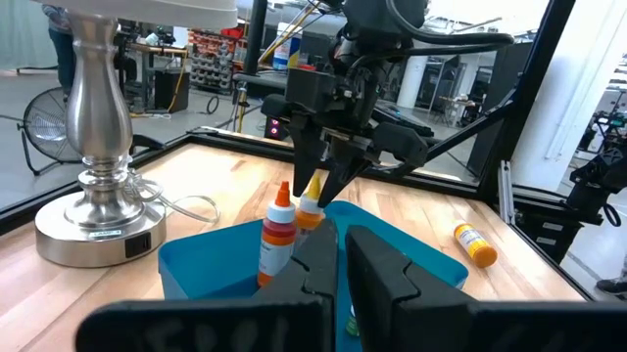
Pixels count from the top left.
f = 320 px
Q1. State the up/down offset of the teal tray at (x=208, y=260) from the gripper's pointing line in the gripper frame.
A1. 13.6 cm down

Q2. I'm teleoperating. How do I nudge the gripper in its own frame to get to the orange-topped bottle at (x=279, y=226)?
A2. 4.8 cm left, 10.1 cm down, 19.3 cm forward

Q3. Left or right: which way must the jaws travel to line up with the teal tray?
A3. left

